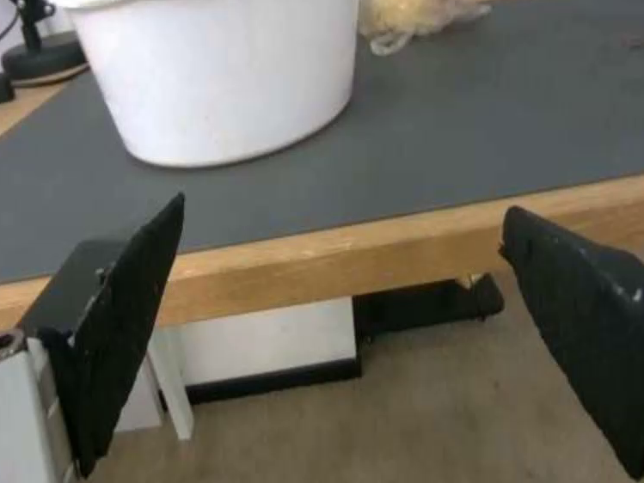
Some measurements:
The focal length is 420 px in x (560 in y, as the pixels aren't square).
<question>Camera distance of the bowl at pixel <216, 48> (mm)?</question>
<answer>Measured from the camera, the bowl at pixel <216, 48> is 235 mm away.</answer>
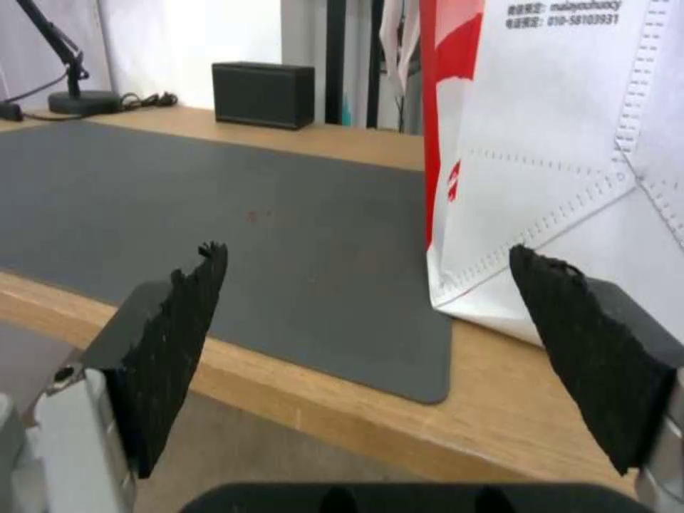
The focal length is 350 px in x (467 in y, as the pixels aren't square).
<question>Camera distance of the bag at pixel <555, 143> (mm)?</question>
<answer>Measured from the camera, the bag at pixel <555, 143> is 191 mm away.</answer>
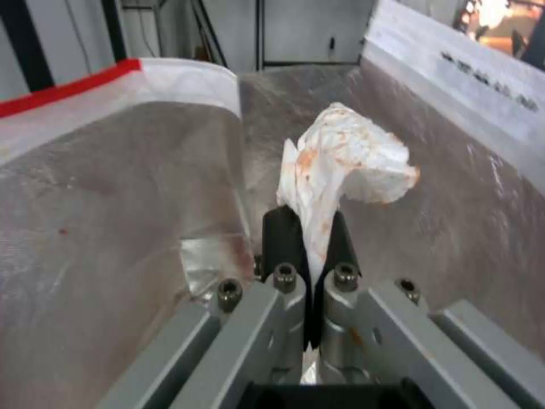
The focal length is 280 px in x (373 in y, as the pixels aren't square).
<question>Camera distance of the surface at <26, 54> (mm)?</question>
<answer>Measured from the camera, the surface at <26, 54> is 607 mm away.</answer>
